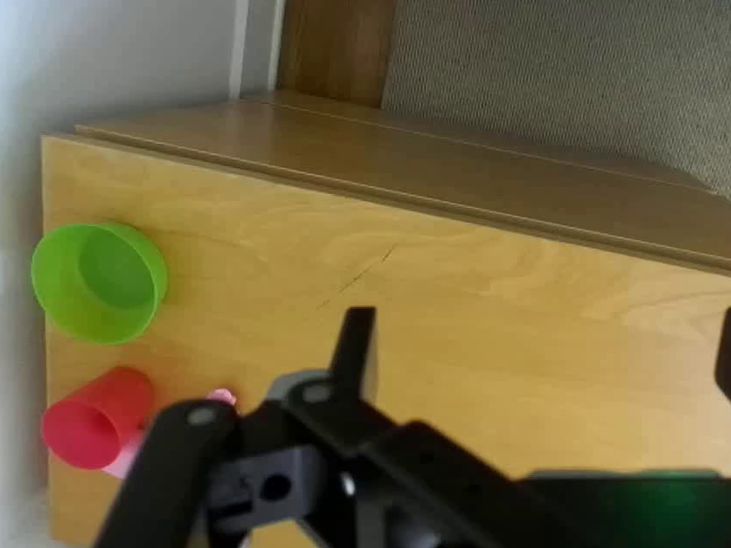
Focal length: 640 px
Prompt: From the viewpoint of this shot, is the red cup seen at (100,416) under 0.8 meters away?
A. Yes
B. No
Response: A.

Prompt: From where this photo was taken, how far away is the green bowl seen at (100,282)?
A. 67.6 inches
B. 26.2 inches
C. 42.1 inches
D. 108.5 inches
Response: B.

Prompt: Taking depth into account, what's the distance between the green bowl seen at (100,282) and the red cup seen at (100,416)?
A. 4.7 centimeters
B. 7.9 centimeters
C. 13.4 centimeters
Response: C.

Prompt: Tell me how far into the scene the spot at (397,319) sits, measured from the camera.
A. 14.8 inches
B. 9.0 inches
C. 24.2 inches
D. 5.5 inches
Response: C.

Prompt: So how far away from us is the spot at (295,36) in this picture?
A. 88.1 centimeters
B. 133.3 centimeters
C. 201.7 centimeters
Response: B.

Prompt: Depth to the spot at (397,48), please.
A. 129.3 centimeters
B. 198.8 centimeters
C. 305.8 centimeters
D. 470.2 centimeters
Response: A.

